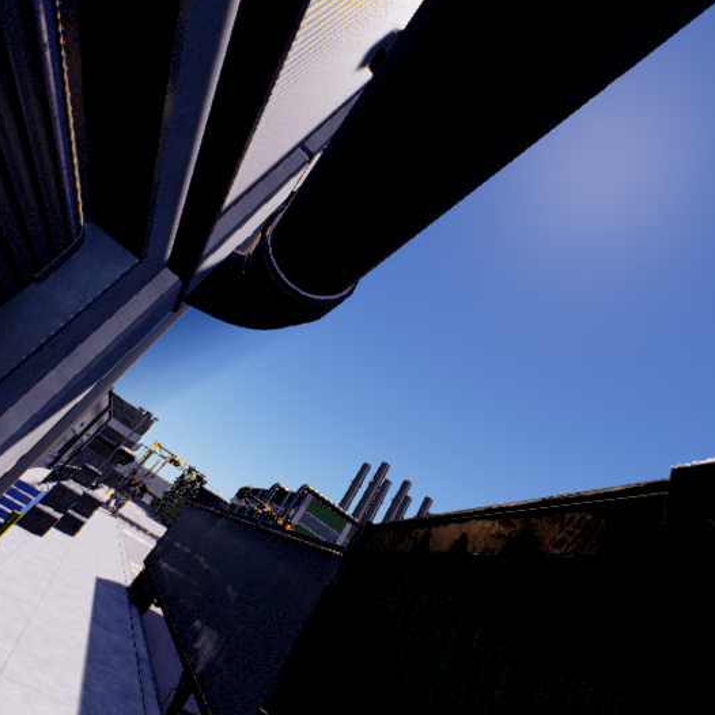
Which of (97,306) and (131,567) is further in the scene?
(131,567)

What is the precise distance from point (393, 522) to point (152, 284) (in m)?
3.91

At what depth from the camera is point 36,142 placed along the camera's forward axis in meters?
2.23

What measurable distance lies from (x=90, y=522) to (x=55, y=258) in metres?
32.2

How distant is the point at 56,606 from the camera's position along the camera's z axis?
10576mm

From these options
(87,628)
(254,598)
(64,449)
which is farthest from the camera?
(64,449)

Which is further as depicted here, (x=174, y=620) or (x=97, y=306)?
(x=174, y=620)

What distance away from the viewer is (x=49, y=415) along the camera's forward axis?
4253 millimetres

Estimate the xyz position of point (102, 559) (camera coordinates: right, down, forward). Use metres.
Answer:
(-11.14, 8.96, 19.58)

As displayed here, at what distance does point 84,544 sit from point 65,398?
67.8 feet

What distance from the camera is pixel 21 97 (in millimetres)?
1956

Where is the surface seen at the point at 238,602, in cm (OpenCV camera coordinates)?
(-218, 458, 804)

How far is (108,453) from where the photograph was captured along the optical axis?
2177 inches

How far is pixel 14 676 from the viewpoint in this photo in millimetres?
6699

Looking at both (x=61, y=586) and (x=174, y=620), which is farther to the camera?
(x=61, y=586)

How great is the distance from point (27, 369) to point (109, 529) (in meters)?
34.2

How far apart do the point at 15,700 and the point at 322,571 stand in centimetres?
447

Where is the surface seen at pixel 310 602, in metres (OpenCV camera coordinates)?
(-0.65, 3.54, 6.14)

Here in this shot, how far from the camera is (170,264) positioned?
15.4 feet

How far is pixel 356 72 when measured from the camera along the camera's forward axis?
5.45 m

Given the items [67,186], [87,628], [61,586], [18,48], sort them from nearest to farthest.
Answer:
[18,48] → [67,186] → [87,628] → [61,586]

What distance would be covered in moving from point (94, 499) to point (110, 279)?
22.9 meters

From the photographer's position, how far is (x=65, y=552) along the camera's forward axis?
1669 centimetres
